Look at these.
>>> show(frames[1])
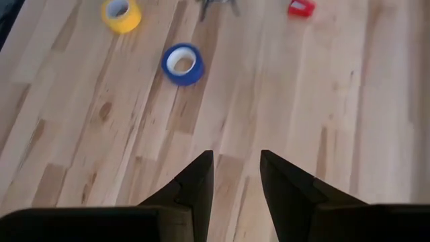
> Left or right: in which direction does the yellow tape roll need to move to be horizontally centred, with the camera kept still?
right
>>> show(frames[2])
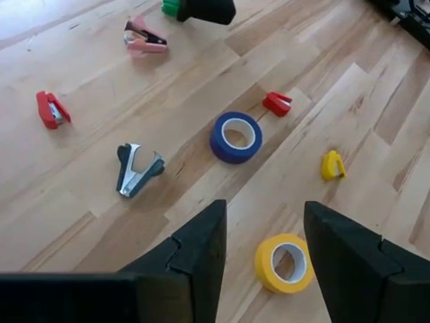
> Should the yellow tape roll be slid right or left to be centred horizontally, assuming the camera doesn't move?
left
